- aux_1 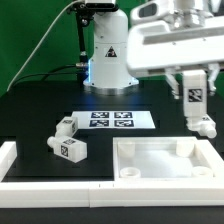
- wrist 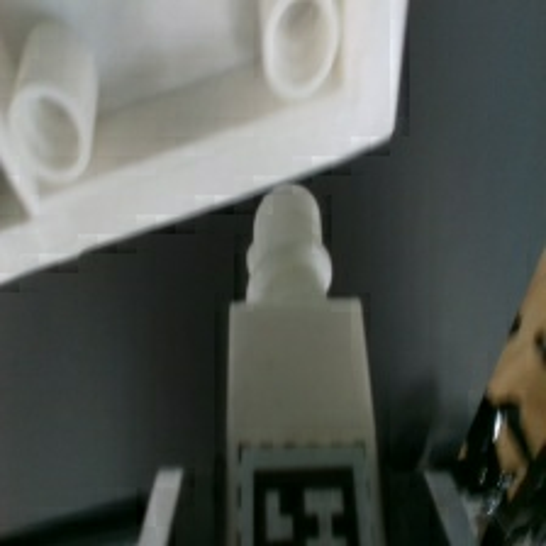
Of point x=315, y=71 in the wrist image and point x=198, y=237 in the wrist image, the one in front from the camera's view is point x=315, y=71 in the wrist image.
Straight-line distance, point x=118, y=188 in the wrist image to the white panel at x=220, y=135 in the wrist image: 5.4 centimetres.
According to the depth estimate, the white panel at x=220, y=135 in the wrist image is 18.8 centimetres from the camera.
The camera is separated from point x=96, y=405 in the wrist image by 35.5 centimetres.
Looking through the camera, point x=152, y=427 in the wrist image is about 38.9 centimetres away.
